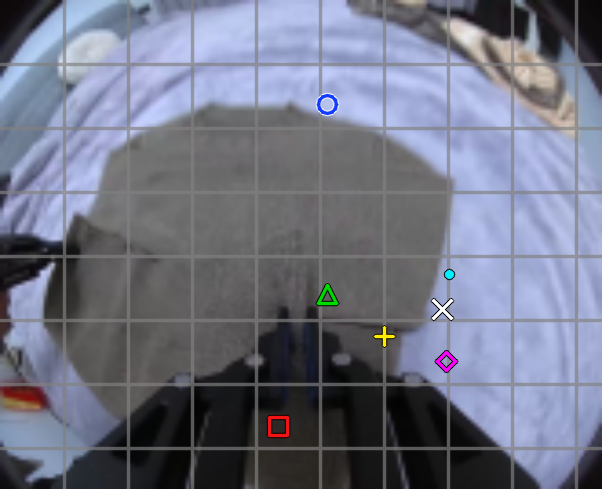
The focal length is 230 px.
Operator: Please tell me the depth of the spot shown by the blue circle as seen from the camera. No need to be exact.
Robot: 9 inches
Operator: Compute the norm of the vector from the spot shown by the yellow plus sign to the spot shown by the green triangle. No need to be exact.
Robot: 2 inches
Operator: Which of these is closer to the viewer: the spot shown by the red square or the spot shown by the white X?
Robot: the spot shown by the red square
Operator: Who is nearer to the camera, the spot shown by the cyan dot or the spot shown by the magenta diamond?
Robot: the spot shown by the magenta diamond
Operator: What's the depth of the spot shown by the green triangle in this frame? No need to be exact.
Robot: 6 inches
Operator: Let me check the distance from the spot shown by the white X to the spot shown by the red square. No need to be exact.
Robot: 6 inches
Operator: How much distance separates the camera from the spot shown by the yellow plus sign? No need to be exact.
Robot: 6 inches
